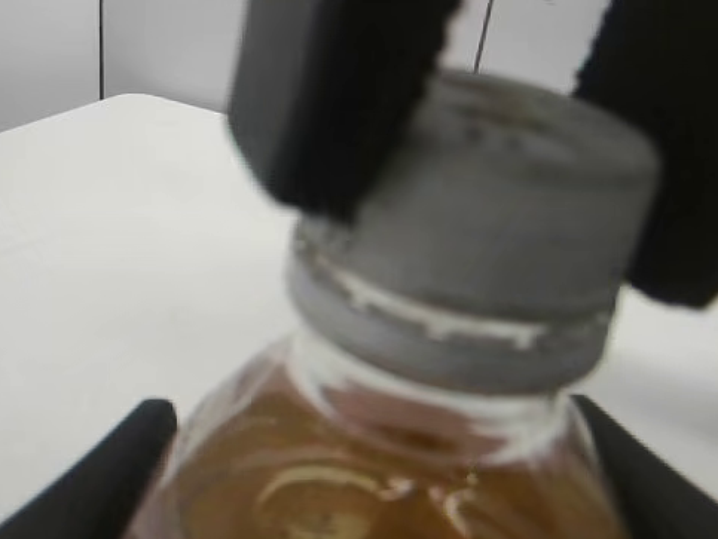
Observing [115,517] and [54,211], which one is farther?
[54,211]

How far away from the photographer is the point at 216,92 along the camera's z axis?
747 mm

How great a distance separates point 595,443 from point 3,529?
0.07 metres

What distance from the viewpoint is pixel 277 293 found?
44.0cm

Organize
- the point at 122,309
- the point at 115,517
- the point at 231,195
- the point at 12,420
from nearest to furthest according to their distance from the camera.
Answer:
the point at 115,517 → the point at 12,420 → the point at 122,309 → the point at 231,195

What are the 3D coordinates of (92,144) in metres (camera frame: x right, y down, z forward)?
(-0.221, -0.104, 0.601)

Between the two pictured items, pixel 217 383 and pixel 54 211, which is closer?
pixel 217 383

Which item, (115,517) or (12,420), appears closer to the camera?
(115,517)

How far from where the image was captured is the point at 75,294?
1.326 feet

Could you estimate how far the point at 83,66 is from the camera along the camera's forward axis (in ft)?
2.45

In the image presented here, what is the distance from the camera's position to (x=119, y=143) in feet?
2.02

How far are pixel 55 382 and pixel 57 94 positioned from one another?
0.48 m

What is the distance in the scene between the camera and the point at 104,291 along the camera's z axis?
41.2 centimetres

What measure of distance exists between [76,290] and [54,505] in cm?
34.4

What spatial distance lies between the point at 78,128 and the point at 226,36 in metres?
0.18

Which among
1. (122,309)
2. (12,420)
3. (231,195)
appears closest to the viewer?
(12,420)

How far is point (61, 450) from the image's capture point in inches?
11.91

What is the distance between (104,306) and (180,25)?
42.2 centimetres

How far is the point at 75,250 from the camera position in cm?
44.8

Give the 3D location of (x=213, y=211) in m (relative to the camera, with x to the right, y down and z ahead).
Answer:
(-0.106, -0.042, 0.526)

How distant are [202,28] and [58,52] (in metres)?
0.14

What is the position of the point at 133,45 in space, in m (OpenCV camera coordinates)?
(-0.236, -0.234, 0.754)

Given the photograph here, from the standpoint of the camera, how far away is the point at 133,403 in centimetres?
33.5
